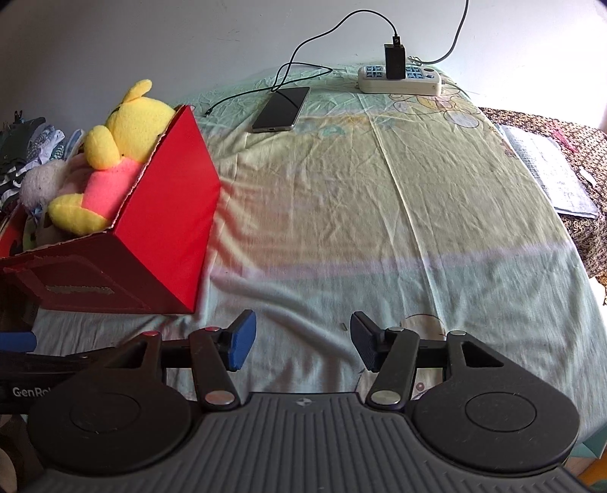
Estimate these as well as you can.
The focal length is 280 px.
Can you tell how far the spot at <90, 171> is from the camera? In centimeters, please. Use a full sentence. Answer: The camera's distance to the spot at <90, 171> comes out to 22.6 cm.
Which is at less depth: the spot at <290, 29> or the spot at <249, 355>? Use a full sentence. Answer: Of the spot at <290, 29> and the spot at <249, 355>, the shallower in depth is the spot at <249, 355>.
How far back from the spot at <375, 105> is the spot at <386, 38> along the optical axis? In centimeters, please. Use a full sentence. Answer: With the spot at <375, 105> set to zero depth, the spot at <386, 38> sits at 7.4 cm.
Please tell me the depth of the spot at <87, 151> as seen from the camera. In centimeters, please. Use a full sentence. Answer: The camera's distance to the spot at <87, 151> comes out to 17.8 cm.
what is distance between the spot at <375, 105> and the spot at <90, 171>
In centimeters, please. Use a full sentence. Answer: Going straight from the spot at <375, 105> to the spot at <90, 171> covers 44.9 cm.
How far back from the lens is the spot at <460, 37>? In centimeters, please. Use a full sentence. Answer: Along the camera's viewing axis, the spot at <460, 37> is 48.6 cm out.
